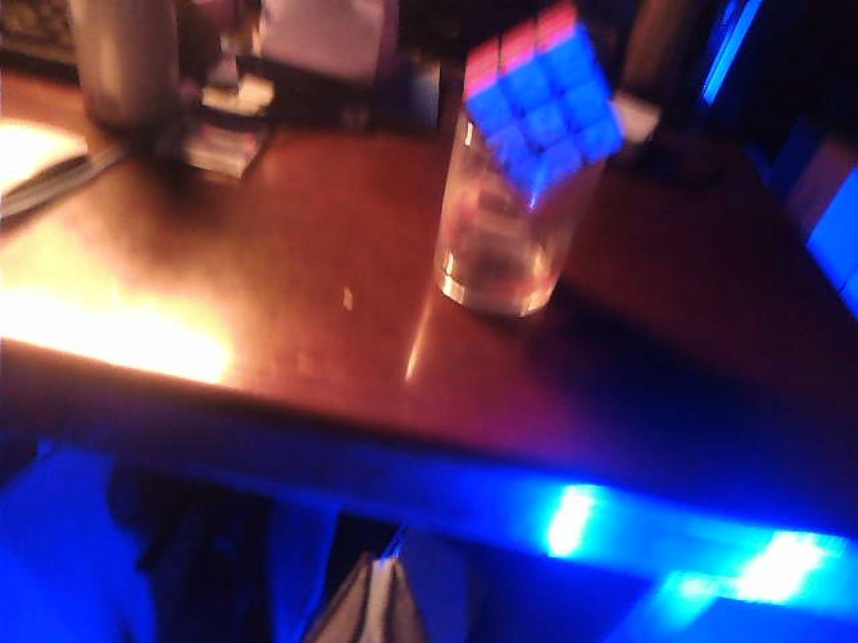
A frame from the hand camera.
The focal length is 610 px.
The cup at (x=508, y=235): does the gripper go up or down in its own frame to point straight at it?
down

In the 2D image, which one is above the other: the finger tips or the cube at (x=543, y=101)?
the cube at (x=543, y=101)

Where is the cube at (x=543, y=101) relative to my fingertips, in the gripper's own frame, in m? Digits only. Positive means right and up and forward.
(0.054, 0.033, 0.228)

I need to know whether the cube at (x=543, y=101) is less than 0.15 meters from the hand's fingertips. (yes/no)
no

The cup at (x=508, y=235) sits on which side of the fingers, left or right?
right

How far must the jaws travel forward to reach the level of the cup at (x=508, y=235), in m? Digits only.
0.232

